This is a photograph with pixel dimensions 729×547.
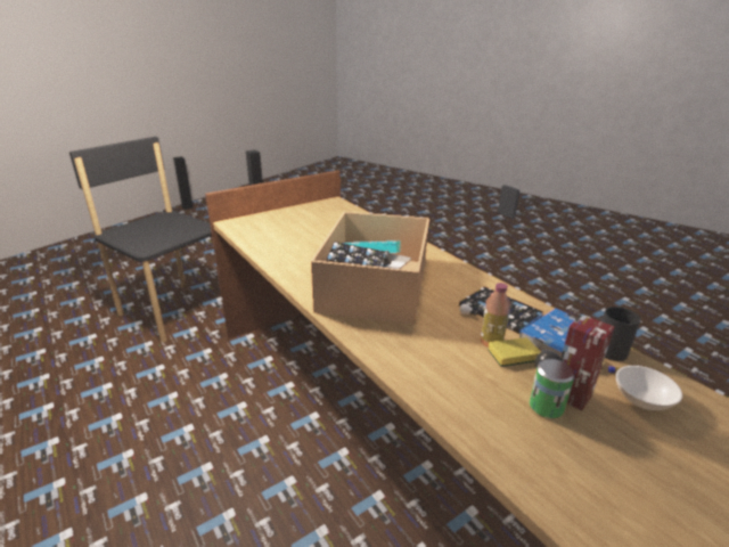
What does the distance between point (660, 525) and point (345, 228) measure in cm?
119.4

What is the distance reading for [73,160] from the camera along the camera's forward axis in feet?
6.663

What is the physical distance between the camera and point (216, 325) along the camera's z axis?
2.354 metres

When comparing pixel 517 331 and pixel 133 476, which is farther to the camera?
pixel 133 476

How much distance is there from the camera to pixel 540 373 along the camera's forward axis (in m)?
0.981

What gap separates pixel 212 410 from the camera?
1834 mm

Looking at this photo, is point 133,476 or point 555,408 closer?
point 555,408

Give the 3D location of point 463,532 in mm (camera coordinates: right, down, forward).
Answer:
(299, 786, 1406)

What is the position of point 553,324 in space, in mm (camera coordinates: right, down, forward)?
(525, 141, 1289)

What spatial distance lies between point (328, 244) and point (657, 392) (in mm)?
948

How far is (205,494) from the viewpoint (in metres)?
1.510

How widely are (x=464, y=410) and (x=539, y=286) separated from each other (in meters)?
1.924

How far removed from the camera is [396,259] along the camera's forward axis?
1.505 m

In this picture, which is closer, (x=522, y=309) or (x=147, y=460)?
(x=522, y=309)

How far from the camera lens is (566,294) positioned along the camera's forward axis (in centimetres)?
267.4

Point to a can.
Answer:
(551, 388)

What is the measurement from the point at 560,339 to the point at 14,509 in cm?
172.9

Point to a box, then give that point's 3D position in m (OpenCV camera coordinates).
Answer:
[355, 255], at (-0.025, -0.052, 1.352)

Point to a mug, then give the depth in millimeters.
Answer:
(621,332), 1146 millimeters

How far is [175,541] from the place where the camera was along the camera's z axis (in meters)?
1.369
